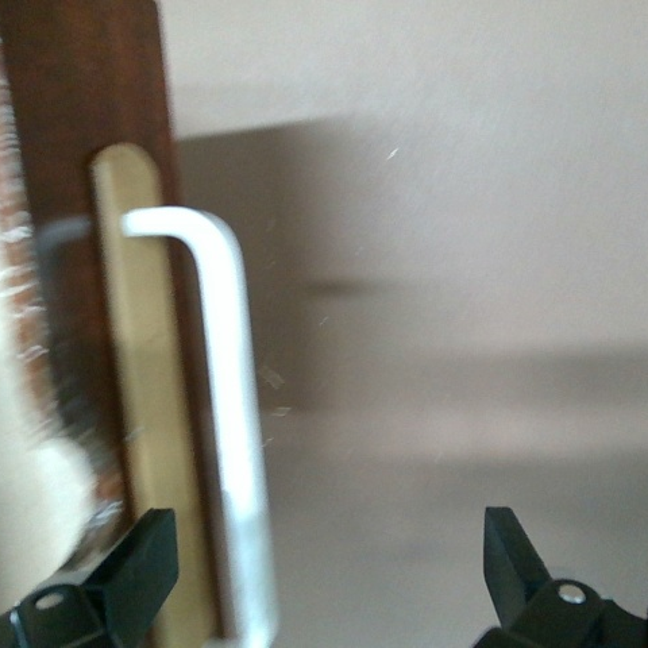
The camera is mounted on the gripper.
Question: In image terms, is the white handle at column 234, row 404 left of the end effector?
Answer: Yes.

Question: how far ahead along the gripper direction is the white handle at column 234, row 404
(Unit: centimetres)
Answer: Approx. 0.7 cm.

